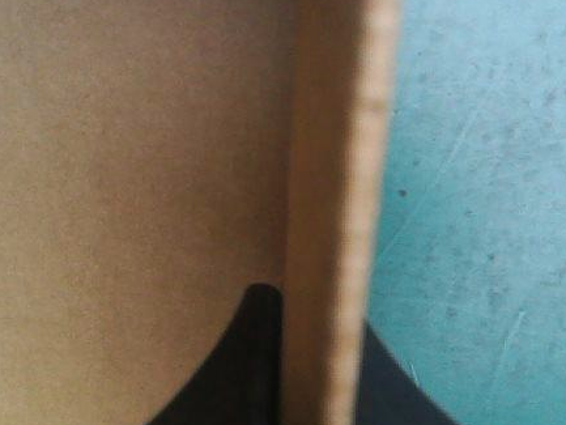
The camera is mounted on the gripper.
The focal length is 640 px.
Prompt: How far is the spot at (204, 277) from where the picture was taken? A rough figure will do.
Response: 7 inches

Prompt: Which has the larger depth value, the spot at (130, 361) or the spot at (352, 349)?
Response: the spot at (130, 361)

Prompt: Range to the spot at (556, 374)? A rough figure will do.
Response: 8 inches

